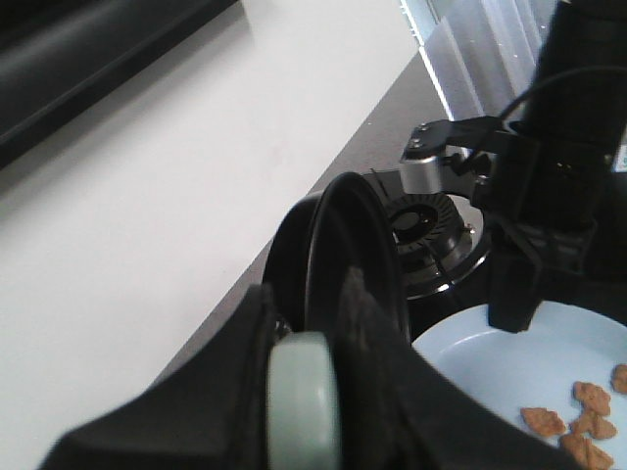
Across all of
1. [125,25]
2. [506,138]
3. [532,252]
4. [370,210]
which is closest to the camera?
[532,252]

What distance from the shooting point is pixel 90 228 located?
1.783 feet

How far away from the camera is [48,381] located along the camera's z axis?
1.675ft

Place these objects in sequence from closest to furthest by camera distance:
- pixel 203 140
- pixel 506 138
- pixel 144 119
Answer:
pixel 506 138, pixel 144 119, pixel 203 140

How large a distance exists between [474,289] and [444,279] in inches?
1.28

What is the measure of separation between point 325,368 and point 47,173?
51.1 cm

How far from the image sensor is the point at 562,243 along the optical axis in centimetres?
26.9

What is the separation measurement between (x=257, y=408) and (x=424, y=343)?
33.0cm

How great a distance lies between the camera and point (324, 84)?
83.2 cm

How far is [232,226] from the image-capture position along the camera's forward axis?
2.248 ft

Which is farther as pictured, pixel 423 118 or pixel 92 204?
pixel 423 118

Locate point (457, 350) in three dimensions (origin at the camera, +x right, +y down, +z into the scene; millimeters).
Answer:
(121, 116, 409)

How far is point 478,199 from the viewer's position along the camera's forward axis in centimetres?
31.3

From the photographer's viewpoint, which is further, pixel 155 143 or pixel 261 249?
pixel 261 249

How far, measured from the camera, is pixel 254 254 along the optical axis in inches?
28.06

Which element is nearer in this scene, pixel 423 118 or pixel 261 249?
pixel 261 249

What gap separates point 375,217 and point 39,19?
1.301 feet

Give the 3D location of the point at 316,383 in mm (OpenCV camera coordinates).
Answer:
(1, 32, 91)

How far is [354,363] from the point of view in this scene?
0.322ft

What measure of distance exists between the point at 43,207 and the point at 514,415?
48.2 centimetres

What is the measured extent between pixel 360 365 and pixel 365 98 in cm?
86.1

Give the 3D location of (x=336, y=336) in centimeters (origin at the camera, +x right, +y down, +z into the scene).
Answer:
(0.5, 3.0, 11.7)

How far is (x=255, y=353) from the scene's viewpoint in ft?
0.291
